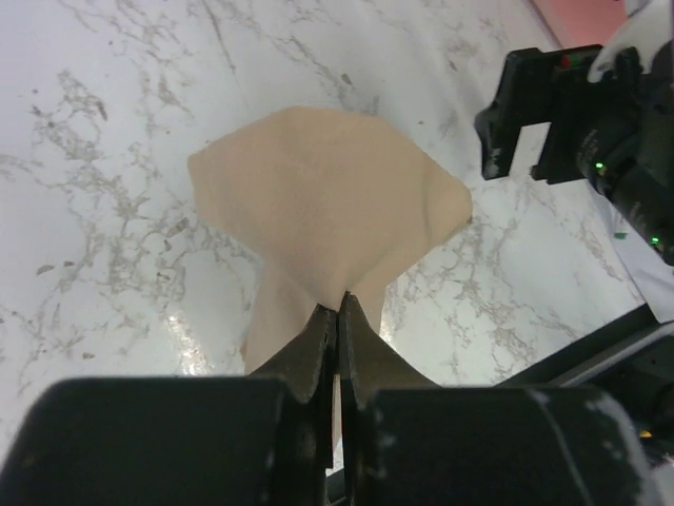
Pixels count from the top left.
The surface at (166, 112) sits 41 centimetres from the camera.
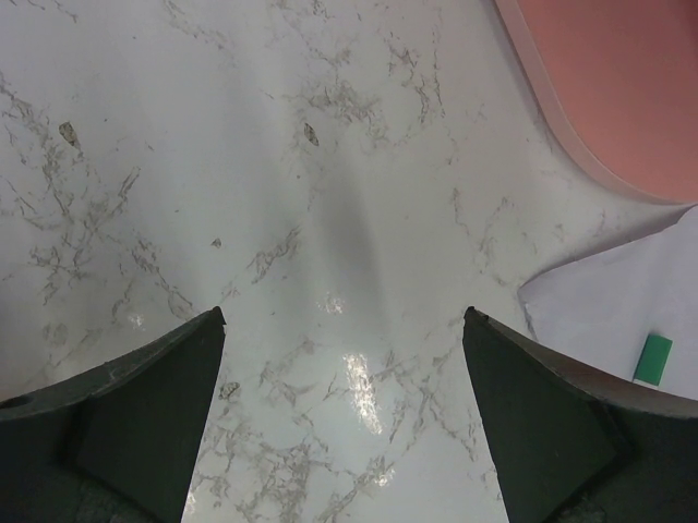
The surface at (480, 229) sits 26 centimetres from the camera.
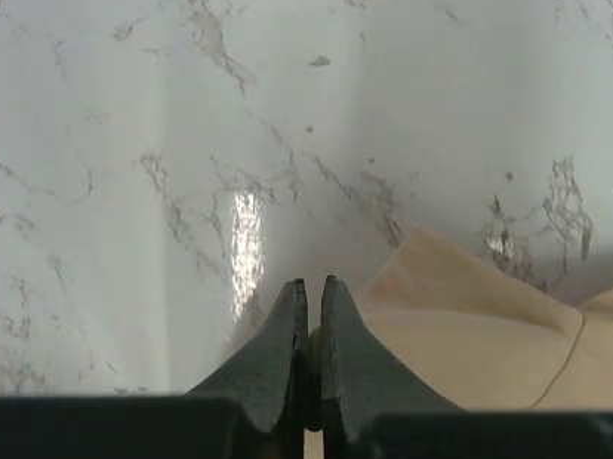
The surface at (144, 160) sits 34 centimetres from the camera.
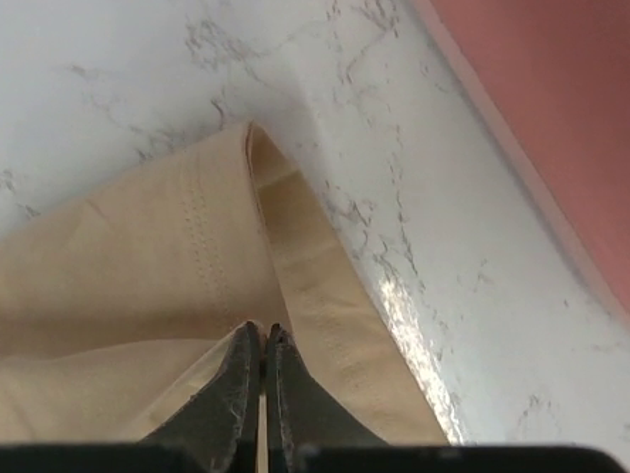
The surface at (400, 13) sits 22 centimetres from the camera.
